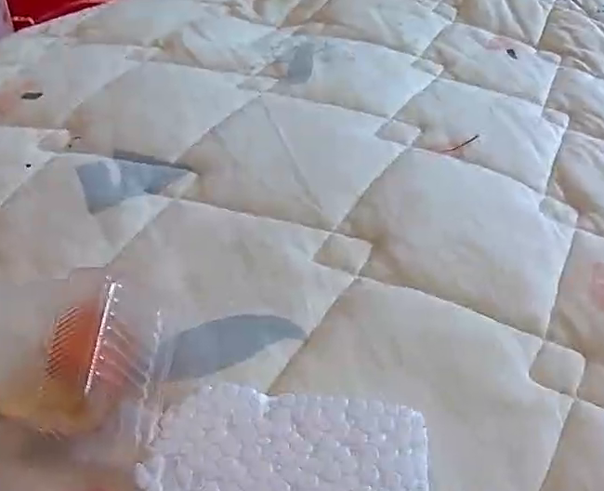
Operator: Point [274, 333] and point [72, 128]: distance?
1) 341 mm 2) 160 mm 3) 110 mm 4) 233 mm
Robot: 2
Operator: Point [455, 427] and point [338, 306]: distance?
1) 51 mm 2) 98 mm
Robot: 1
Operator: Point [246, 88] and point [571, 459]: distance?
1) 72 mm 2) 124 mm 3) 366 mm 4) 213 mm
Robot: 4
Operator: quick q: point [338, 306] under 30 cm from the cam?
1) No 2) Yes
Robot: 2
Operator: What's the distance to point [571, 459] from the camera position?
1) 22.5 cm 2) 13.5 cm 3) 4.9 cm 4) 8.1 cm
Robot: 2
